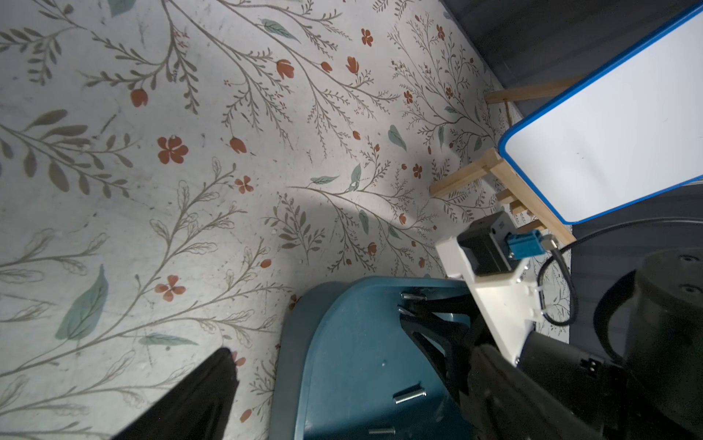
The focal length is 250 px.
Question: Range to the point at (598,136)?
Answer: The camera sees the point at (598,136) at a depth of 22.4 centimetres.

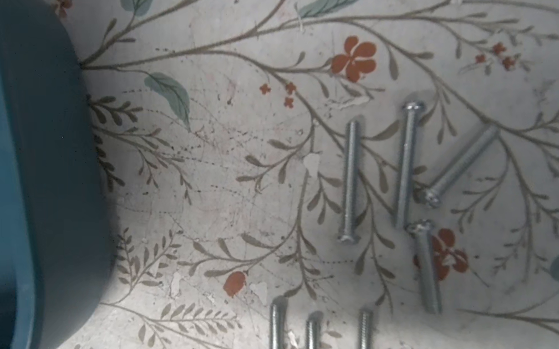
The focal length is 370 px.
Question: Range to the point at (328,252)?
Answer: The camera sees the point at (328,252) at a depth of 14.9 centimetres.

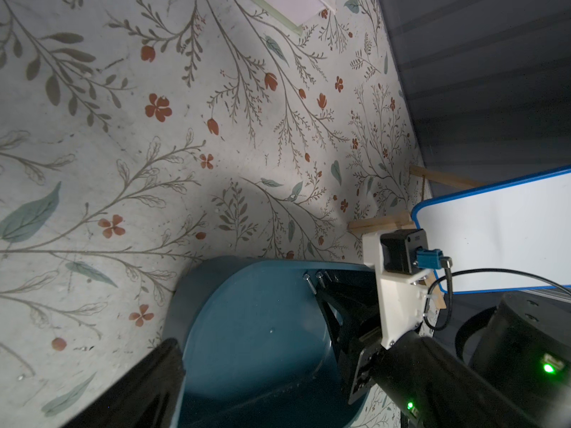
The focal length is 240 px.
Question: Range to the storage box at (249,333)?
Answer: The camera sees the storage box at (249,333) at a depth of 23.7 centimetres.

